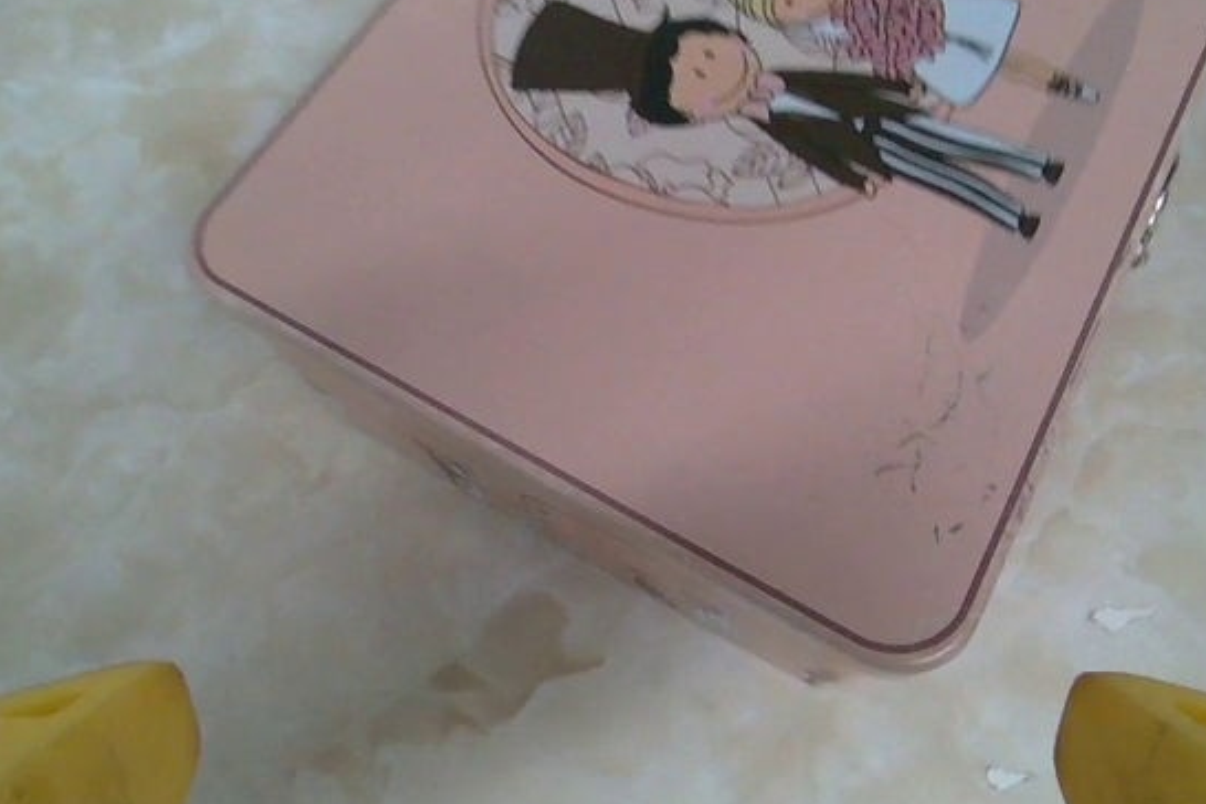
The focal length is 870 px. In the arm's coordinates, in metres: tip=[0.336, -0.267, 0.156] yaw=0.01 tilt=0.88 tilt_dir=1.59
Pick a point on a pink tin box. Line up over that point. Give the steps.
Pink tin box: at (712, 213)
Spot straight below the gripper: (627, 756)
Gap right in the picture ≈ 0.017 m
Gap up in the picture ≈ 0.103 m
Picture right, in the arm's axes = (cos(yaw), sin(yaw)) = (cos(0.01), sin(0.01)) = (1.000, 0.010)
Picture up, in the arm's axes = (-sin(yaw), cos(yaw)) = (-0.010, 1.000)
Move = gap right · picture right + gap up · picture up = 0.017 · (1.000, 0.010) + 0.103 · (-0.010, 1.000) = (0.016, 0.103) m
Goal = tip + move = (0.336, -0.267) + (0.016, 0.103) = (0.352, -0.164) m
Length of the move = √(0.016² + 0.103²) = 0.104 m
Lined up before moving (within 0.02 m)? 0.104 ≥ 0.02, so no
